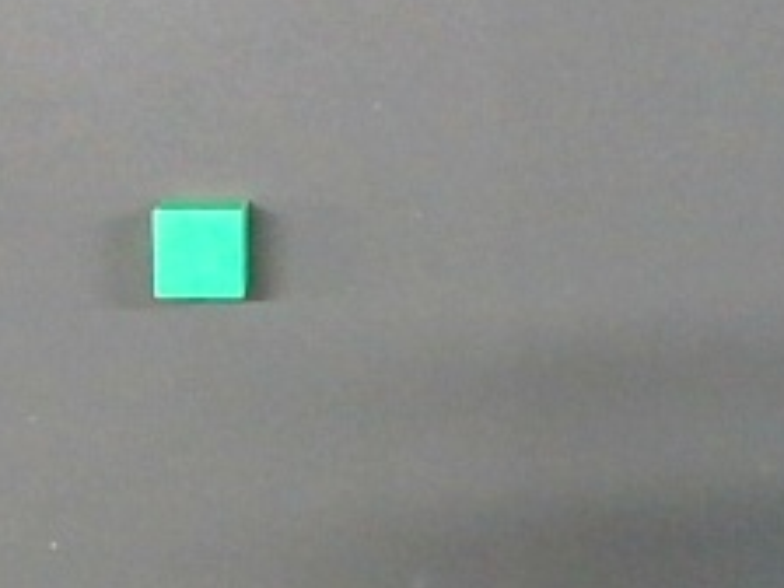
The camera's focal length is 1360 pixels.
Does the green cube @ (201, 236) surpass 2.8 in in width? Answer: no
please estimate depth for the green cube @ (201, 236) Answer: around 527 mm
